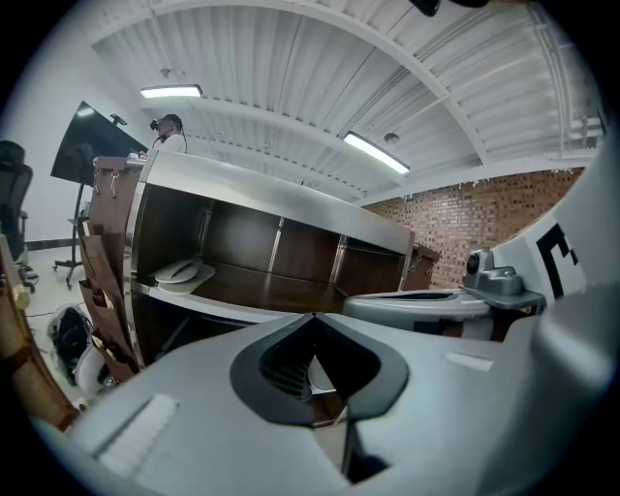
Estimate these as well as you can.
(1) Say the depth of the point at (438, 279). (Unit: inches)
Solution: approximately 68.4 in
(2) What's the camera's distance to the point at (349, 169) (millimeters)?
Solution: approximately 3150 mm
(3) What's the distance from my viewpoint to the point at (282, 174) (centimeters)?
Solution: approximately 433.4 cm
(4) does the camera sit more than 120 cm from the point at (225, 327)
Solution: no
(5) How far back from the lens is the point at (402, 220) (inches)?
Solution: approximately 104.1 in
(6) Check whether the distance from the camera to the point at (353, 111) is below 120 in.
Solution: yes
